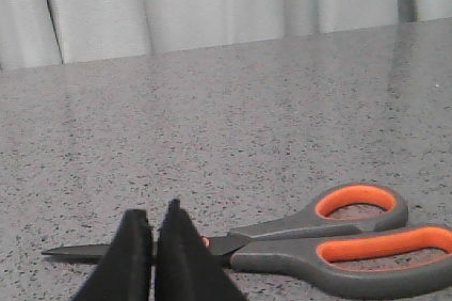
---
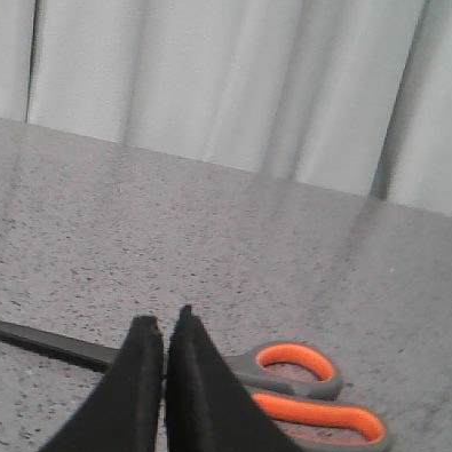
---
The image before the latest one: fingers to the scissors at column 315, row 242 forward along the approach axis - 11.0 cm.
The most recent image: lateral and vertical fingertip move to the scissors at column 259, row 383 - Right: 4.5 cm; down: 10.4 cm.
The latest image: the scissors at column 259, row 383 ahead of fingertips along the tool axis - 12.0 cm.
